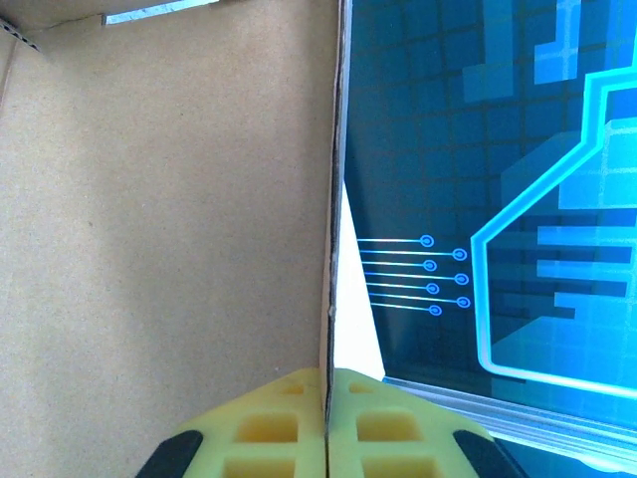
The side of the gripper that the cardboard located at (x=166, y=141) is on is the left.
The fingertips would come level with the cardboard located at (x=166, y=141) after a forward move of 4.4 in.
To aim directly at the cardboard located at (x=166, y=141), the end effector must shift, in its own camera frame, up.
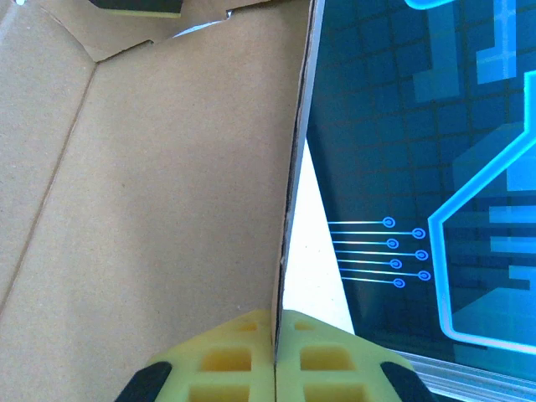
The side of the gripper that the cardboard located at (x=155, y=154) is on is the left.
The fingertips would come level with the cardboard located at (x=155, y=154) after a forward move of 3.3 in.
To aim directly at the cardboard located at (x=155, y=154), the end effector must shift, in its own camera frame, up.
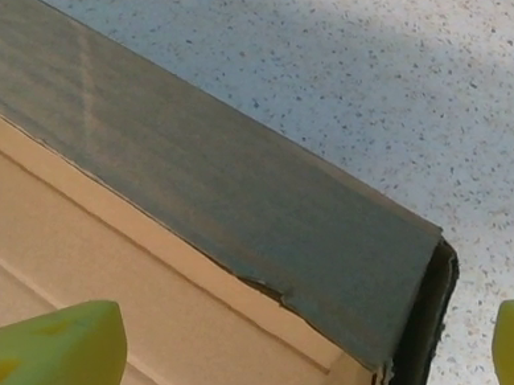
The side of the gripper that the cardboard located at (x=70, y=220) is on is the left.
The fingertips would come level with the cardboard located at (x=70, y=220) after a forward move of 7.0 in.
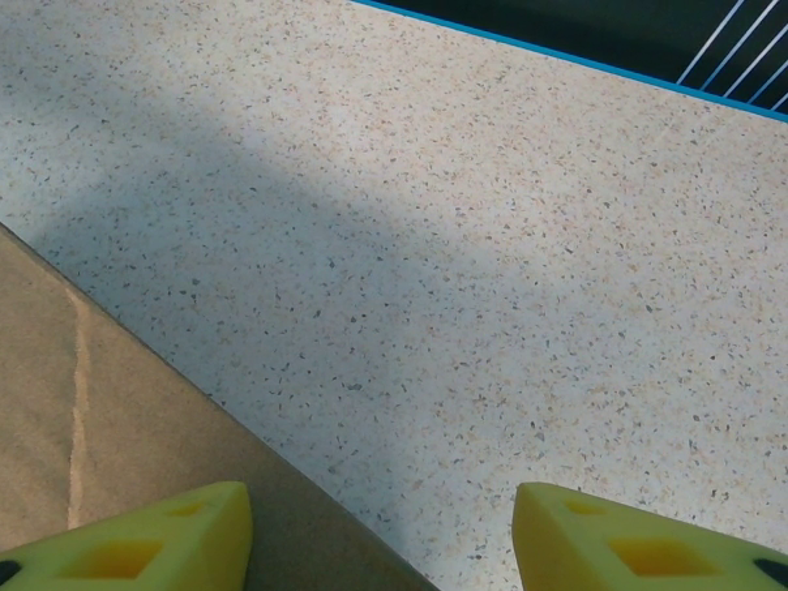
The side of the gripper that the cardboard located at (x=78, y=429) is on is the left.
The fingertips would come level with the cardboard located at (x=78, y=429) after a forward move of 0.5 in.
